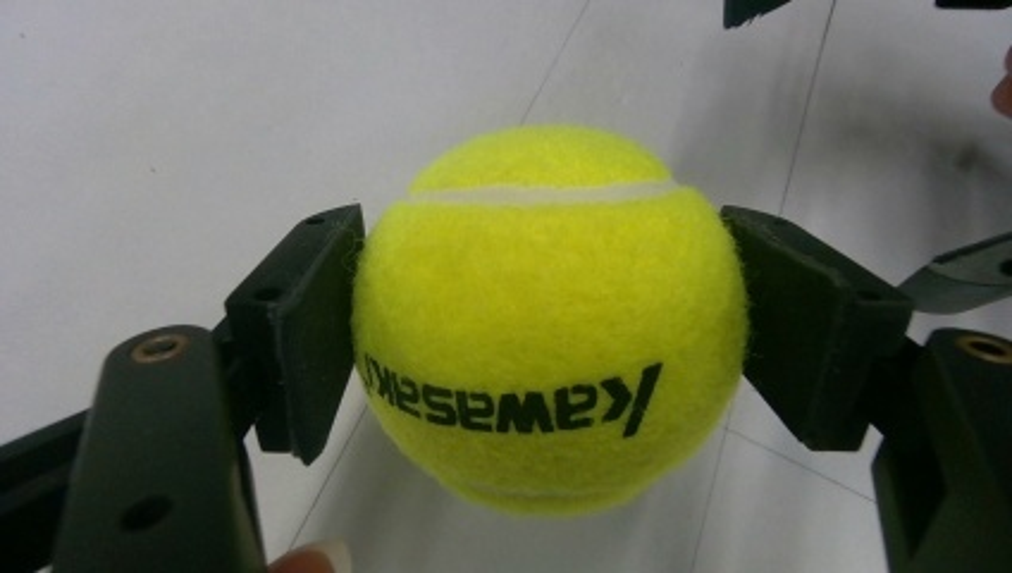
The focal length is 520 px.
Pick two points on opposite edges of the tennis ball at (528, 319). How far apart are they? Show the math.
Physical size ≈ 6.4 cm
Opposite edges: (354, 319), (745, 319)
Size in pixels = 745 - 354 = 391 px
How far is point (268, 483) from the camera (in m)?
0.119
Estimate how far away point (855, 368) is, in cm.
7.5
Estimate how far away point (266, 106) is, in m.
0.154
